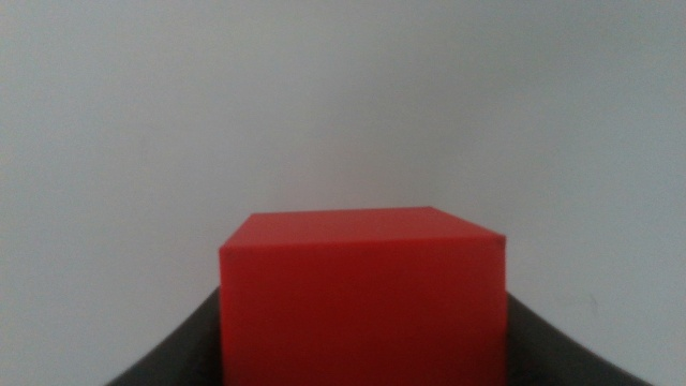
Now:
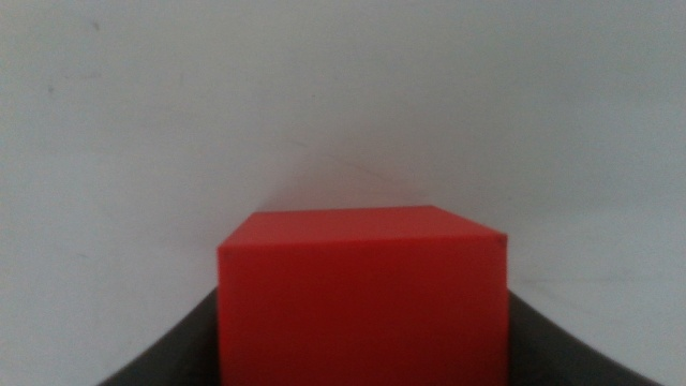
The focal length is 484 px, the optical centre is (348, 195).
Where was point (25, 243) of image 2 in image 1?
out of view
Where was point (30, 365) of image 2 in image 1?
out of view
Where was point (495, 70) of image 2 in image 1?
out of view
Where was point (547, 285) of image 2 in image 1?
out of view
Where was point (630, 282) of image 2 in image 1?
out of view
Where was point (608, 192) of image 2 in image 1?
out of view
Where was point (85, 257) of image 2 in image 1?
out of view
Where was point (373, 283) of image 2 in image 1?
moved
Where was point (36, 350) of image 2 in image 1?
out of view
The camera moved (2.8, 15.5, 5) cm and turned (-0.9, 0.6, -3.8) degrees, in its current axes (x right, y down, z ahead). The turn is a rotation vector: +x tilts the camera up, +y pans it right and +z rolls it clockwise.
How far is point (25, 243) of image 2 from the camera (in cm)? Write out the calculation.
In image 1: out of view, so can't triangulate
Estimated depth ≈ 13.1 cm
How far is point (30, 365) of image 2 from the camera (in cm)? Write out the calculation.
In image 1: out of view, so can't triangulate
Estimated depth ≈ 13.4 cm
